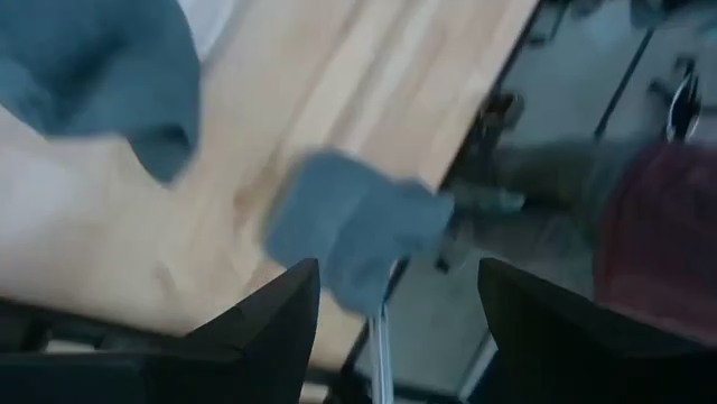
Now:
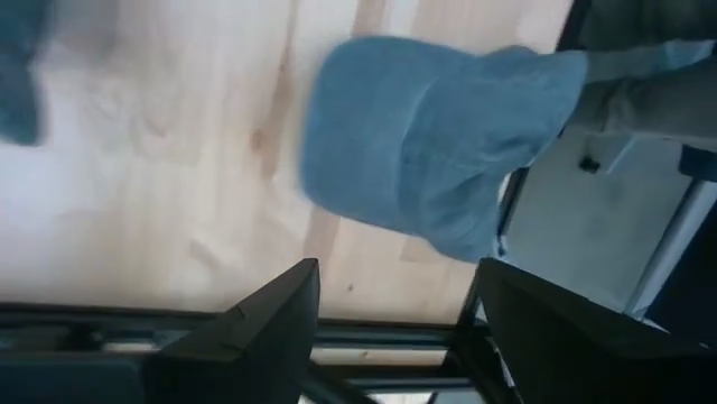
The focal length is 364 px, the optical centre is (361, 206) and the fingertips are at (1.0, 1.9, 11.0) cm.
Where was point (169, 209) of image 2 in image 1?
[151, 236]
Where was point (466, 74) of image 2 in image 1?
[387, 193]
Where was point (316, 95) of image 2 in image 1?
[291, 182]
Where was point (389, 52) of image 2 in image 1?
[345, 167]
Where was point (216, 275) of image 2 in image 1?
[167, 297]
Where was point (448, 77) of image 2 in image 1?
[377, 193]
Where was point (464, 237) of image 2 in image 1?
[363, 299]
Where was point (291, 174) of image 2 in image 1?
[254, 231]
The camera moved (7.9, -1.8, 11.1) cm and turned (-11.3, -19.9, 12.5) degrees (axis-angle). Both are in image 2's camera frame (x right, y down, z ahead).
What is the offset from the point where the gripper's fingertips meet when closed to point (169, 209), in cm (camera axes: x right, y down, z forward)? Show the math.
Match in image 1: (151, 236)
Lens distortion: small
Corrected for the turn = (151, 236) rotated by (11.3, 19.9, -12.5) degrees = (299, 191)
Disparity in x = 299 - 169 = 130 px
Pixels from centre = 299 - 361 = -62 px
Depth = (focal length * move right - pixels from centre * move ahead) / disparity = (364 * 7.9 - (-62) * 11.1) / 130 = (2875.6 - (-688.2)) / 130 = 3563.8 / 130 = 27.4 cm
Right of the camera = (x - centre x) * depth / focal length = (169 - 361) * 27.4 / 364 = -14.5 cm
Down from the camera = (y - centre y) * depth / focal length = (209 - 206) * 27.4 / 364 = 0.2 cm
From the fingertips = (right, down, depth) - fingertips = (-14.5, 0.2, 27.4) - (1.0, 1.9, 11.0) = (-15.5, -1.7, 16.4) cm
Between the fingers? no
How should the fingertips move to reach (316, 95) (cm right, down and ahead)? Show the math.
Match in image 1: (291, 182)
Lens distortion: small
Corrected for the turn = (291, 182) rotated by (11.3, 19.9, -12.5) degrees = (406, 111)
Disparity in x = 406 - 316 = 90 px
Pixels from centre = 406 - 361 = 45 px
Depth = (focal length * move right - pixels from centre * move ahead) / disparity = (364 * 7.9 - 45 * 11.1) / 90 = (2875.6 - 499.5) / 90 = 2376.1 / 90 = 26.4 cm
Right of the camera = (x - centre x) * depth / focal length = (316 - 361) * 26.4 / 364 = -3.3 cm
Down from the camera = (y - centre y) * depth / focal length = (95 - 206) * 26.4 / 364 = -8.1 cm
From the fingertips = (right, down, depth) - fingertips = (-3.3, -8.1, 26.4) - (1.0, 1.9, 11.0) = (-4.3, -10.0, 15.4) cm
Between the fingers? no
